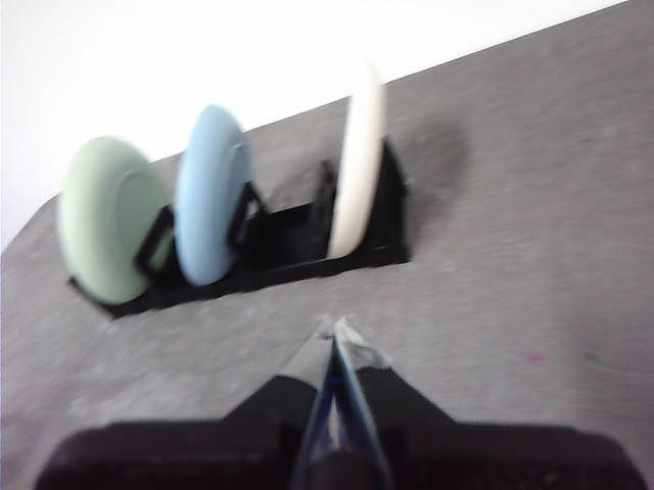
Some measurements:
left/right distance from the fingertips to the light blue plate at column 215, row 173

111 millimeters to the left

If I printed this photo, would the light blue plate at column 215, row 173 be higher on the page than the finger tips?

yes

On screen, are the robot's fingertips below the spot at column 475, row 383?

no

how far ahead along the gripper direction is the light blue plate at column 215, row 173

308 millimeters

